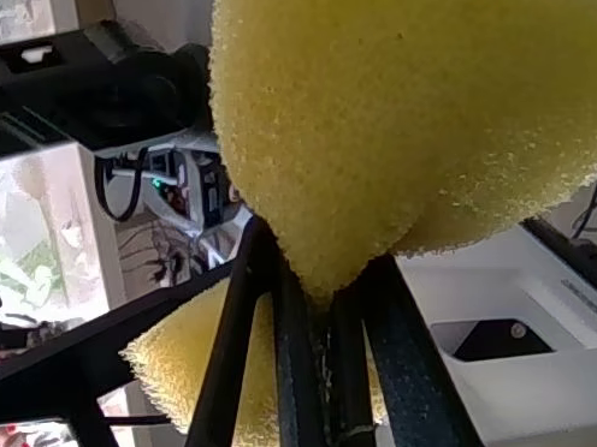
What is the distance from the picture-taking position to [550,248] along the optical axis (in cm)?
50.3

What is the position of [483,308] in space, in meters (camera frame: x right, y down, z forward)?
(0.105, 0.049, 0.453)

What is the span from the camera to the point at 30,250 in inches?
67.79

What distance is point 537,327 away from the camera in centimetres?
46.3

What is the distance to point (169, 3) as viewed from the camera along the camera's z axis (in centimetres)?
301.7

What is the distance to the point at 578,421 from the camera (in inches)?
12.91

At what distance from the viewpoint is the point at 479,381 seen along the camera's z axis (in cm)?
31.6

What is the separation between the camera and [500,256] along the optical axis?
446 mm

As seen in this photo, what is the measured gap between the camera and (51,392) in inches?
11.55

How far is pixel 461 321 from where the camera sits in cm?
48.2
